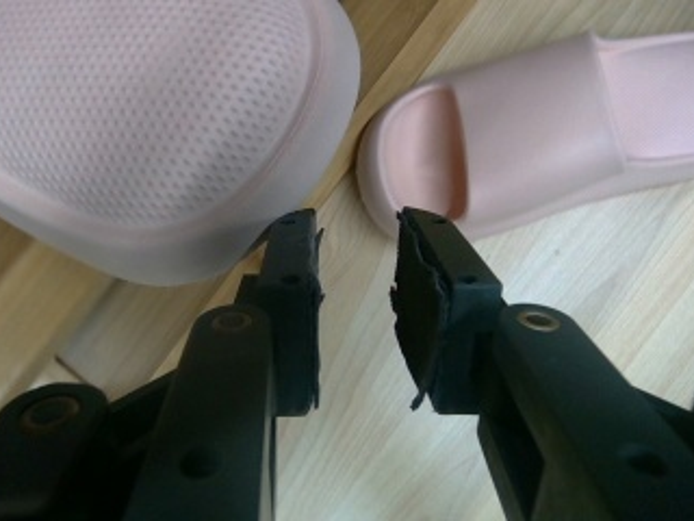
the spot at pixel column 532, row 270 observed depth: 308 mm
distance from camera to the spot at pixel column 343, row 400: 302 mm
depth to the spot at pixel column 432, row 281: 91 mm
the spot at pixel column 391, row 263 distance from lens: 310 mm
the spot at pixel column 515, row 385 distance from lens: 72 mm
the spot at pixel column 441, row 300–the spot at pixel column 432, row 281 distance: 6 mm
